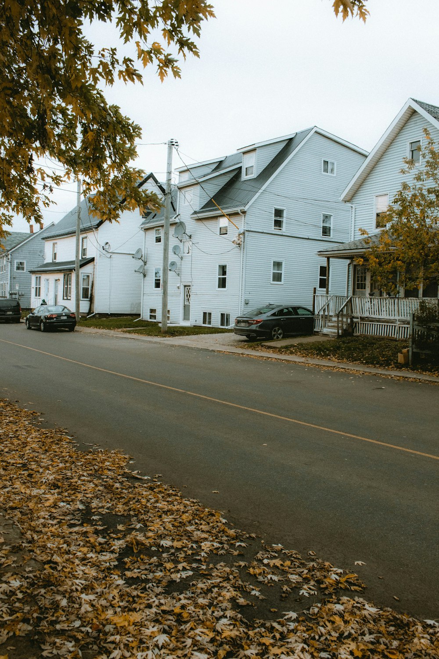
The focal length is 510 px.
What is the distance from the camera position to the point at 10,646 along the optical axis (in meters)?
2.80

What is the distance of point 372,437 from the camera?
7.88m

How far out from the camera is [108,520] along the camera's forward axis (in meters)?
4.66

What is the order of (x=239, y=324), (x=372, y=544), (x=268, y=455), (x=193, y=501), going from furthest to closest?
(x=239, y=324)
(x=268, y=455)
(x=193, y=501)
(x=372, y=544)

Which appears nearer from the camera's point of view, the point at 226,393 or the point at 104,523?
the point at 104,523

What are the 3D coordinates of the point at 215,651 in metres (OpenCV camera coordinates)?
(-0.02, 1.78, 2.85)

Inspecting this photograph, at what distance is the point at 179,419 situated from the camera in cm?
866

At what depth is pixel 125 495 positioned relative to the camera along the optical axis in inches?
207

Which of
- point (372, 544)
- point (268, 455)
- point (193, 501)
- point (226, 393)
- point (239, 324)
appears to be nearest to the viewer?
point (372, 544)

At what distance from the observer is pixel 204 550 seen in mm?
4141

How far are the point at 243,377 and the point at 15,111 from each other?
8.70 meters

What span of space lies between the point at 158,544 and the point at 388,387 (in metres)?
9.92

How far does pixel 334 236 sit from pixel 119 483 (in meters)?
30.9

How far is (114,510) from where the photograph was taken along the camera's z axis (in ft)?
16.0

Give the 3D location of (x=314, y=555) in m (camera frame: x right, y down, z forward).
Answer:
(0.77, 1.82, 4.13)

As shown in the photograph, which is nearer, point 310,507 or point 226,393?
point 310,507

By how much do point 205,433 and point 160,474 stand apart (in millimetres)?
1916

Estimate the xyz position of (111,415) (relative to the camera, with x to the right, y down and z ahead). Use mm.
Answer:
(-1867, 1487, 8883)

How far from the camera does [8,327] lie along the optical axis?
32.6 metres

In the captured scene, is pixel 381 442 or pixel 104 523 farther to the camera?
pixel 381 442

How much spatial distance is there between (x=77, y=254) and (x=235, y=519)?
3286cm

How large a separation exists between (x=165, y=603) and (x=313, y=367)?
13.7 metres

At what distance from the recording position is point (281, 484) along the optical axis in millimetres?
5773
